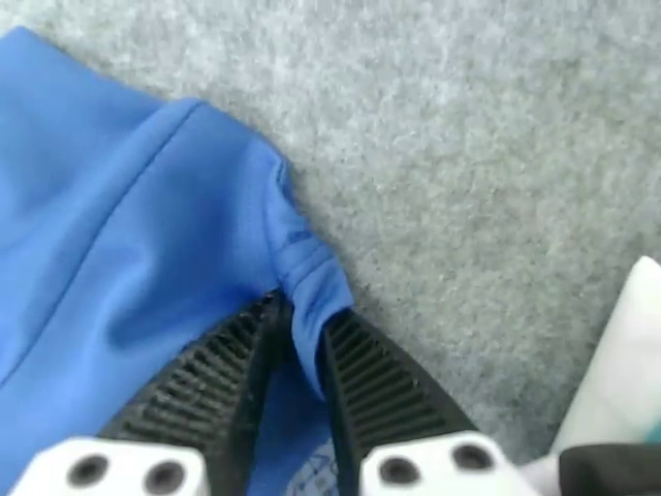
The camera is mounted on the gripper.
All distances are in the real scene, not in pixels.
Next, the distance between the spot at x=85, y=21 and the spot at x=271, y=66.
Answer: roughly 49 millimeters
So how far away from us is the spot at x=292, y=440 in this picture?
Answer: roughly 131 millimeters
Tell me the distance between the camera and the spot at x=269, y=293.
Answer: roughly 128 millimeters
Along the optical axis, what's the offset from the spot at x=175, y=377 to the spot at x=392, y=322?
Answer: roughly 37 millimeters
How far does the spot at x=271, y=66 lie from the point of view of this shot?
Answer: roughly 121 millimeters
